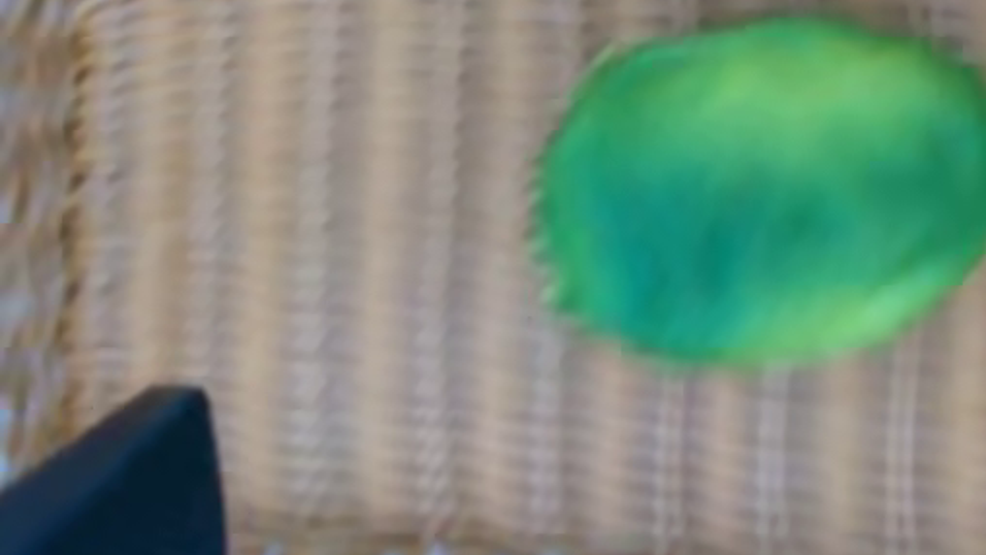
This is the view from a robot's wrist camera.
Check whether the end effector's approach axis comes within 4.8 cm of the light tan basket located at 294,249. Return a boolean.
false
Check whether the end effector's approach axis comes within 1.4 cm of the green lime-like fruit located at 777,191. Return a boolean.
false
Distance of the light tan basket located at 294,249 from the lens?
25.2 cm
